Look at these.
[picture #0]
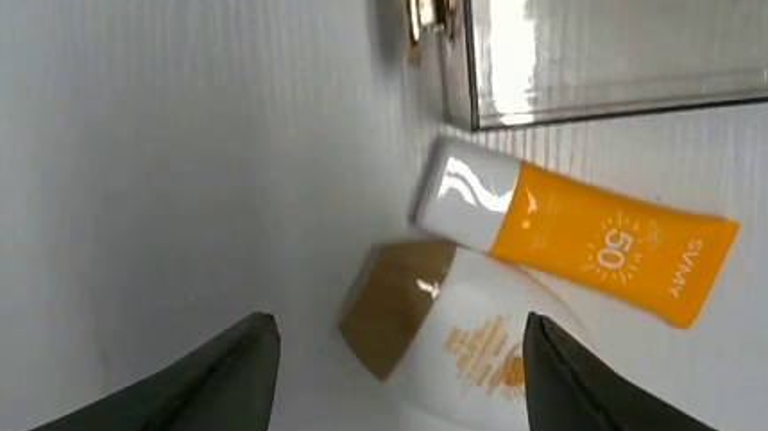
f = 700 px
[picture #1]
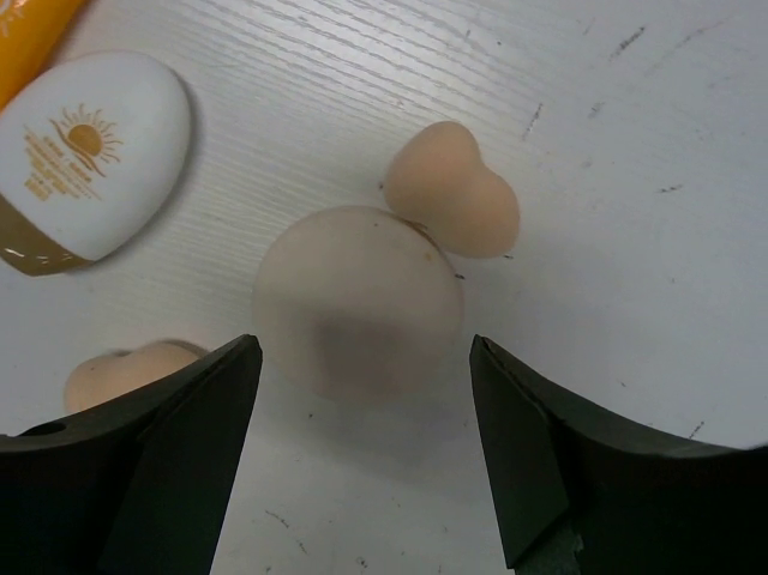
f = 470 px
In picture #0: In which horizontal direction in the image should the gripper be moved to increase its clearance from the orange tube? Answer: left
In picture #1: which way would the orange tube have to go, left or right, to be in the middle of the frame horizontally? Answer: right
